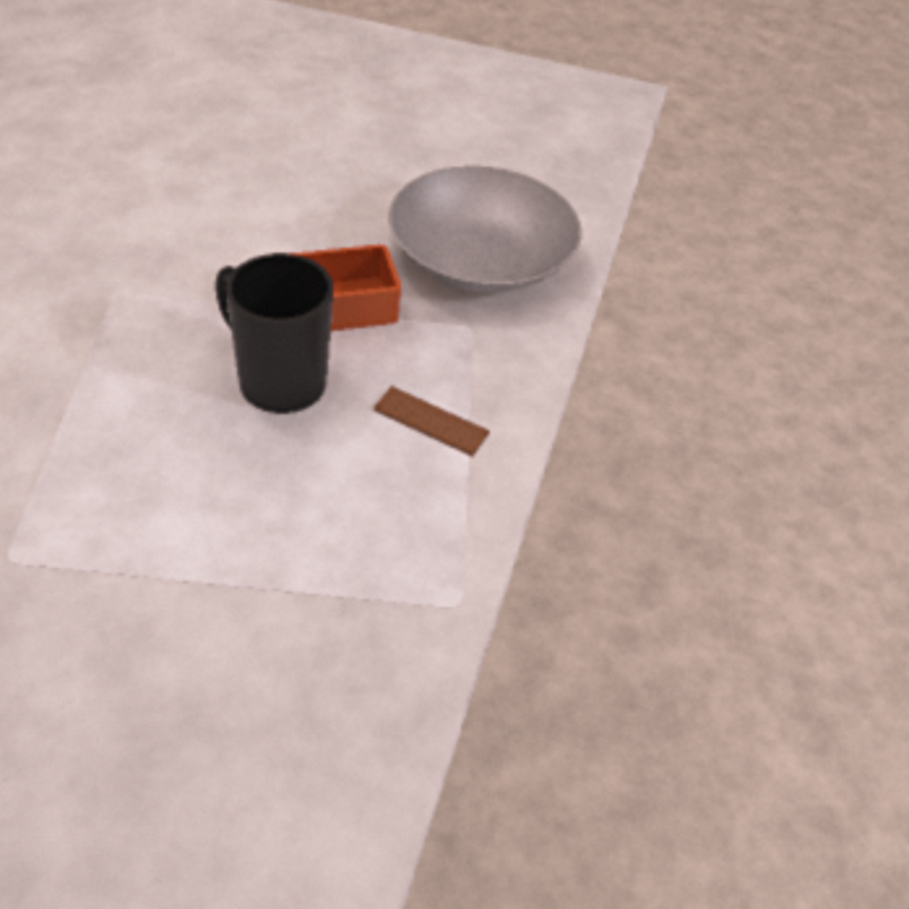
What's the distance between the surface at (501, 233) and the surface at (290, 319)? ~33.3cm
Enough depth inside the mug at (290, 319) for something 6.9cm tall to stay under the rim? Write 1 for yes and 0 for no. 1
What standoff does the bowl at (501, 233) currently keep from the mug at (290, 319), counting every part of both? ~12.2cm
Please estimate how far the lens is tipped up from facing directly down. ~41°
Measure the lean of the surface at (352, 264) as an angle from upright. ~1°
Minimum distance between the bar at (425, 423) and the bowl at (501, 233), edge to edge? ~11.8cm
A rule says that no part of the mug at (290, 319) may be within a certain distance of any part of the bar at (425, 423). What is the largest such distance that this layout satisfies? ~4.5cm
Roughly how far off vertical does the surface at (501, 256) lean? ~90°
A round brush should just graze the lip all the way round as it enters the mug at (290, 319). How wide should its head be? ~7.4cm
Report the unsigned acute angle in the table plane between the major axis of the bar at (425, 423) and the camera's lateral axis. ~28°
